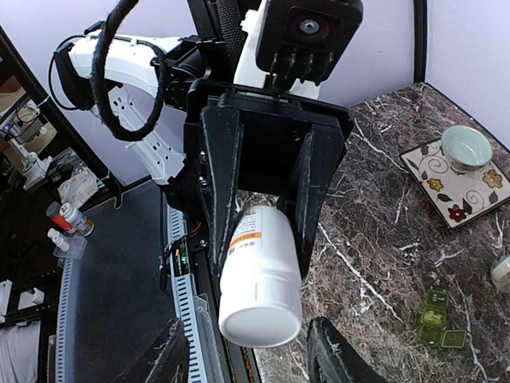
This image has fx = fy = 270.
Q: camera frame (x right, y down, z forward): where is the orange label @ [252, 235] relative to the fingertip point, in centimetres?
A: [0.2, -3.4, 1.5]
